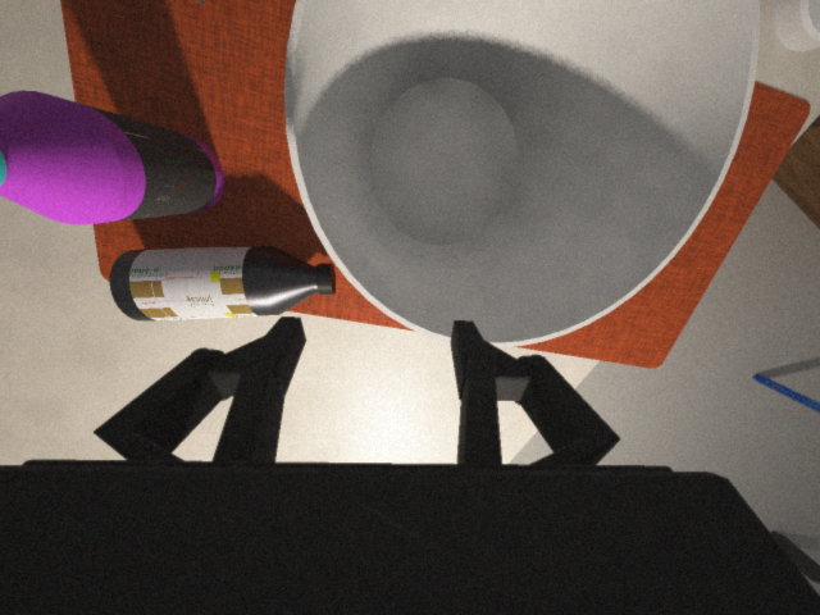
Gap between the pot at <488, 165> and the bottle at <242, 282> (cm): 5.6
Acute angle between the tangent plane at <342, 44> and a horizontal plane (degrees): 84
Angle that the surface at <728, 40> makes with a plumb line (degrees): 2
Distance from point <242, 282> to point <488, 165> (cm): 25.1
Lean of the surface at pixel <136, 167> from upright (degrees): 0
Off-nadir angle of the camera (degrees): 22
